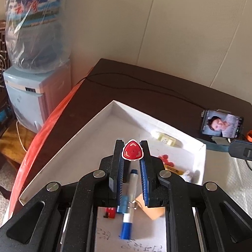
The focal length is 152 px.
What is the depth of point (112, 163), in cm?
8.9
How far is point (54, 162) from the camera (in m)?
0.23
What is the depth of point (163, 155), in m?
0.32
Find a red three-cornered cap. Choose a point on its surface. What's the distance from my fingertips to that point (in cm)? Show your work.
Where the fingertips would meet: at (130, 149), depth ~ 13.1 cm
Red three-cornered cap: at (132, 151), depth ~ 10.0 cm
Forward = object depth - fingertip depth = 10.0 - 13.1 = -3.1 cm
Right of the fingertips ~ 0.2 cm
Down from the fingertips ~ -0.7 cm
Distance = sqrt(forward**2 + right**2 + down**2) = sqrt((-3.1)**2 + 0.2**2 + (-0.7)**2) = 3.2 cm
